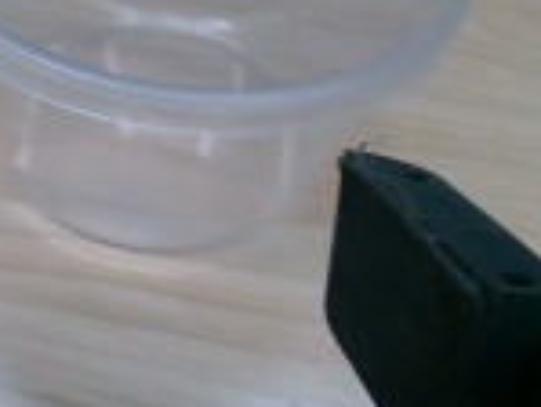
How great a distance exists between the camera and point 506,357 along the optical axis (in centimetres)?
8.0

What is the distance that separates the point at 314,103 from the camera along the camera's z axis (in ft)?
0.468

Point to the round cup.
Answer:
(190, 5)

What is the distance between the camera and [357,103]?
14.8cm

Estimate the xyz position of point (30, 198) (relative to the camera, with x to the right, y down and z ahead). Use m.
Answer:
(-0.061, -0.001, 0.194)

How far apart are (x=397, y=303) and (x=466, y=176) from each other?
5.74 inches

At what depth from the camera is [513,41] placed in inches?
10.91

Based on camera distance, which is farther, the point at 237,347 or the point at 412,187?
the point at 237,347

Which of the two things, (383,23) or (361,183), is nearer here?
(361,183)

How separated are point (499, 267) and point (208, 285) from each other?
0.115m

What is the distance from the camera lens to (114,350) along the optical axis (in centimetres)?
17.4

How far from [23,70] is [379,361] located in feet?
0.259

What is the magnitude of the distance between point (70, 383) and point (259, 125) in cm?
7.1

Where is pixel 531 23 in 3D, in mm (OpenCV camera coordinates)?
(84, -60, 285)

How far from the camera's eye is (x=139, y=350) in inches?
6.92

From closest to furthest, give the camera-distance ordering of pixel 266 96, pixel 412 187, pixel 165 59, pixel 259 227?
pixel 412 187, pixel 266 96, pixel 259 227, pixel 165 59

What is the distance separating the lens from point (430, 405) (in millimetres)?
87

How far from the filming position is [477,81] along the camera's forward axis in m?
0.260
